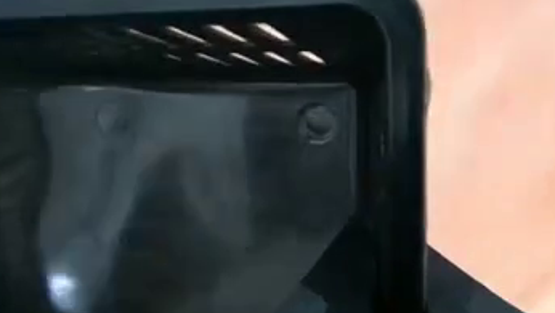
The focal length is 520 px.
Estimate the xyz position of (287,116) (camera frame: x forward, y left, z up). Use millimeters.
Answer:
(173, -4, 13)

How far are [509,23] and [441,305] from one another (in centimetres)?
30.0

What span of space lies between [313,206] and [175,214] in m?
0.049

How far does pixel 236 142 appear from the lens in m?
0.178

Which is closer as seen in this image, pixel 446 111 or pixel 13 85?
pixel 13 85

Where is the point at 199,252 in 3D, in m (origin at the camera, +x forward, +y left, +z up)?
(0.184, 0.027, -0.034)

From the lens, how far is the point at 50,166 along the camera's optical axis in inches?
7.63

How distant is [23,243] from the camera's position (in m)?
0.199

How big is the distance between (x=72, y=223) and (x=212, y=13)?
0.456ft

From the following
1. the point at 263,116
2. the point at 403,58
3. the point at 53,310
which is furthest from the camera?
the point at 53,310

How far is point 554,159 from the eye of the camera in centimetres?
30.9

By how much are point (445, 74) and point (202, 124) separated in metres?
0.195

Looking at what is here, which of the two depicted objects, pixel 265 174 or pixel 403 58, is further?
pixel 265 174

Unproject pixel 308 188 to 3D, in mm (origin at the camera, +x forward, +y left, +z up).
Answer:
(173, -11, -11)

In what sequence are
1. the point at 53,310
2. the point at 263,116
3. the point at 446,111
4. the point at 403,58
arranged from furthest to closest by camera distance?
1. the point at 446,111
2. the point at 53,310
3. the point at 263,116
4. the point at 403,58

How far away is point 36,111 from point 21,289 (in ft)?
0.218

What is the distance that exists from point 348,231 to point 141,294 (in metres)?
0.117

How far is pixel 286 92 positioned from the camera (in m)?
0.172

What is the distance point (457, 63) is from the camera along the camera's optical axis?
0.319m

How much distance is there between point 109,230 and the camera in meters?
0.192

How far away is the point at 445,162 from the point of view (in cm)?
31.5

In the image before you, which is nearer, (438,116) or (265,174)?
(265,174)

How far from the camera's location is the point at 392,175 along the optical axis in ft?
0.240
